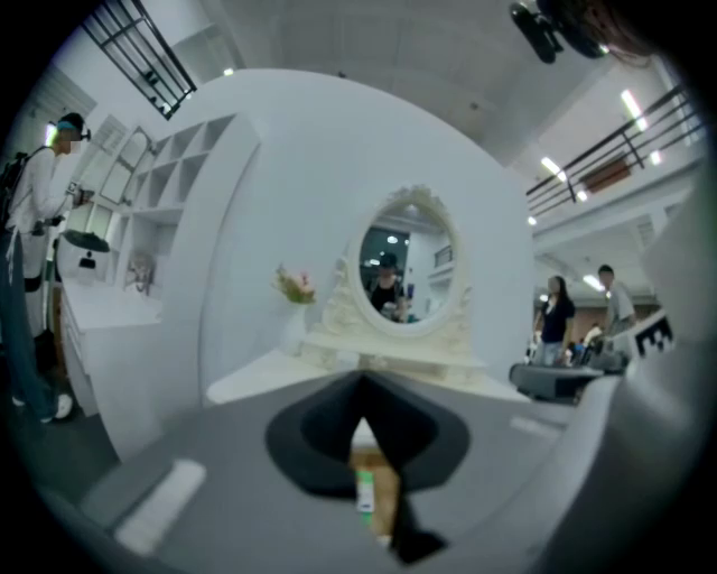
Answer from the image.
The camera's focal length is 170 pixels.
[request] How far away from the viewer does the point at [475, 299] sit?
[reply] 71.9 cm.
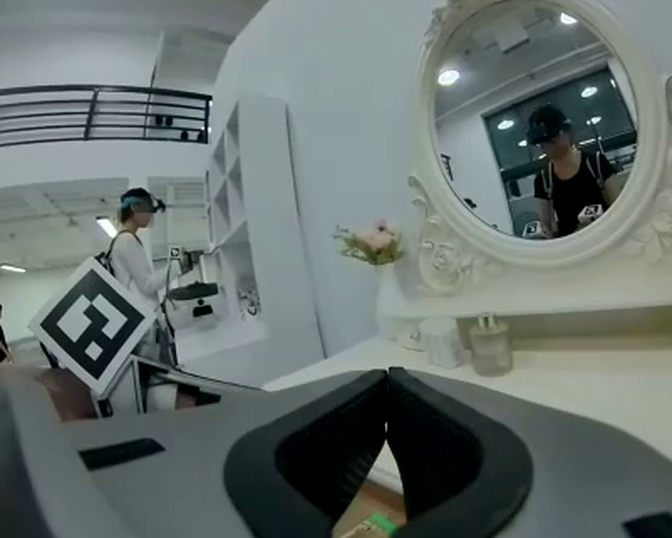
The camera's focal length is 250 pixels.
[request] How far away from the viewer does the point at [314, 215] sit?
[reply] 106.5 cm.
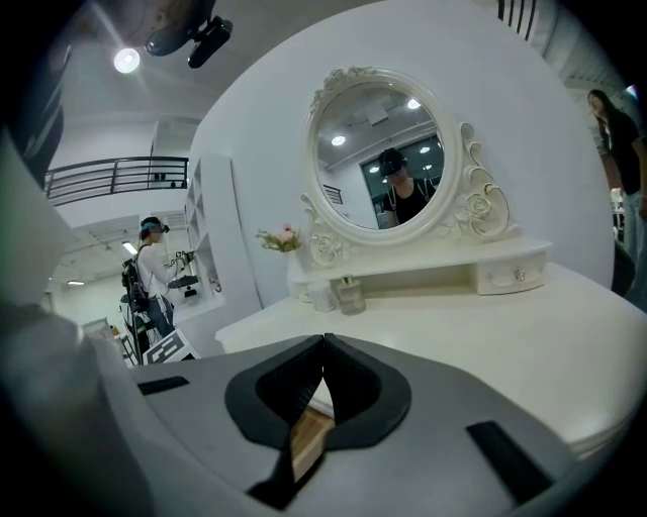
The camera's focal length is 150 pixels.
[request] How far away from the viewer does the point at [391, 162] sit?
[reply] 40.2 cm.
